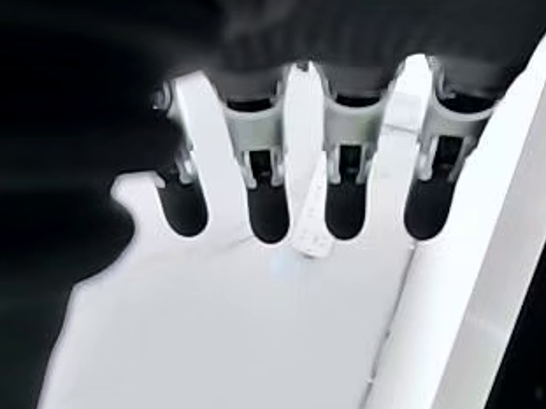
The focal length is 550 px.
Q: What's the depth to the spot at pixel (x=290, y=397), in mm?
A: 691 mm
Q: Is the camera more than 300 mm away from the spot at pixel (x=144, y=371)? True or false?
A: True
Q: Can you tell how far the spot at pixel (x=55, y=343) is from the camera, in mm?
A: 71 mm
Q: Which is farther out, the spot at pixel (x=343, y=114) or the spot at pixel (x=448, y=316)?
A: The spot at pixel (x=448, y=316)
Q: Range to the spot at pixel (x=432, y=165), in mm?
A: 149 mm
Q: How far back from the lens is the spot at pixel (x=192, y=25), in mm?
A: 69 mm
